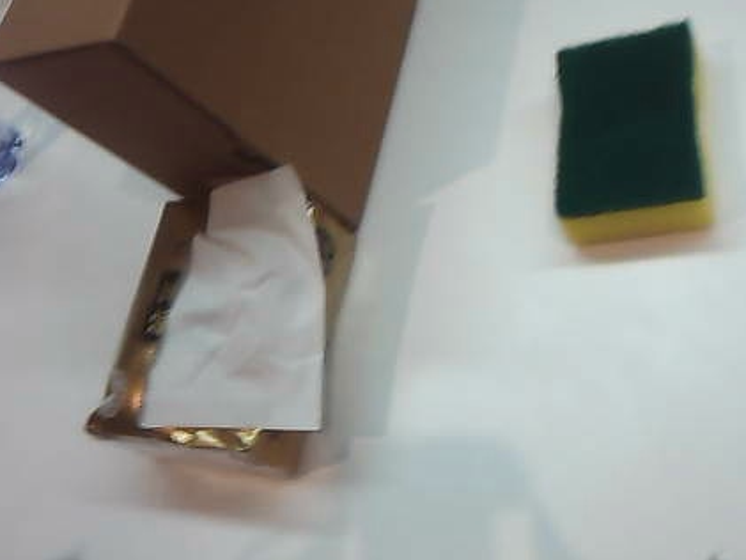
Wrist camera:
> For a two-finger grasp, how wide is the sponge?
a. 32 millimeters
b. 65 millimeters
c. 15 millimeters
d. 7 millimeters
b
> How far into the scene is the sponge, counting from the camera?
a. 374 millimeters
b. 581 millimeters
a
